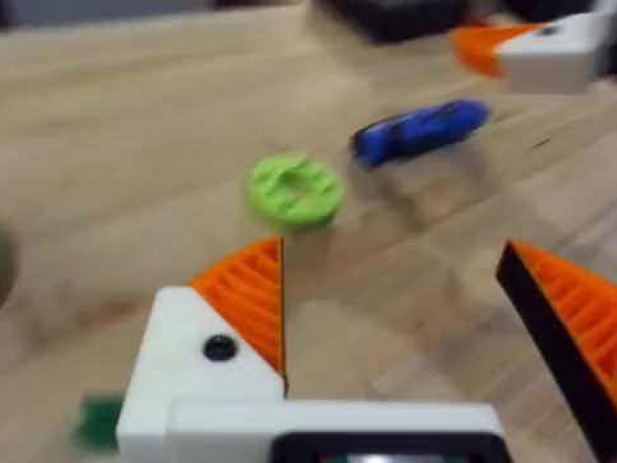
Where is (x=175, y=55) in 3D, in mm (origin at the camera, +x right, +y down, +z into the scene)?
(-168, -221, 583)

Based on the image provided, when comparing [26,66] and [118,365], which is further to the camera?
[26,66]

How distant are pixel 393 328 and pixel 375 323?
0.62 inches

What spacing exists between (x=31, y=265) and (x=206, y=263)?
132 millimetres

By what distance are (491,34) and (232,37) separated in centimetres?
40.9

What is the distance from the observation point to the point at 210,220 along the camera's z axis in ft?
1.371

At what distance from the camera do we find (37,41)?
0.533 metres

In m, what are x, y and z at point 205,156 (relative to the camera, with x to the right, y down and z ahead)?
(-0.106, -0.077, 0.472)

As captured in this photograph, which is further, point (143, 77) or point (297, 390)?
point (143, 77)

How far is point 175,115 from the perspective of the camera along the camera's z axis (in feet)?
1.655

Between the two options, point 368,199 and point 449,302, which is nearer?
point 449,302

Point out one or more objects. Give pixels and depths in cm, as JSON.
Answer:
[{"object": "blurred green scrap", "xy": [100, 421], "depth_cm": 26.7}]

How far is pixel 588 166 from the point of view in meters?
0.652

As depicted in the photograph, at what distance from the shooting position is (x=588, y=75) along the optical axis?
304 millimetres

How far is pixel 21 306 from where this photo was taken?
1.056 feet

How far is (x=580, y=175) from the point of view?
2.062 feet

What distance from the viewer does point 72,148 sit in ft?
1.423

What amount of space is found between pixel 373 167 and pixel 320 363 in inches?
9.91
